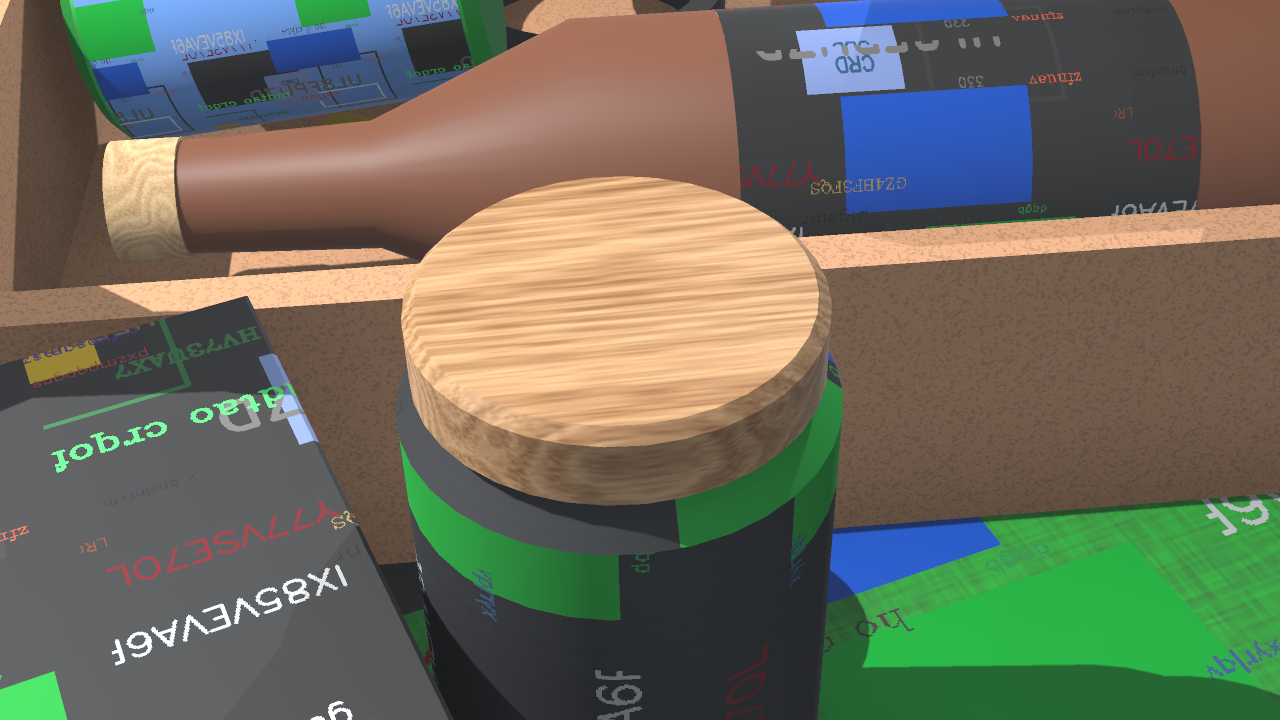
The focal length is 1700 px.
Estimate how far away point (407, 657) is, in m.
0.25
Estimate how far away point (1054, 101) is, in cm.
40.0
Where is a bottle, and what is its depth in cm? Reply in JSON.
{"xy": [764, 126], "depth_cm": 39.5}
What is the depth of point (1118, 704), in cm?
35.0
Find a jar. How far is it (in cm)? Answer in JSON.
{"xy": [621, 456], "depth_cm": 22.8}
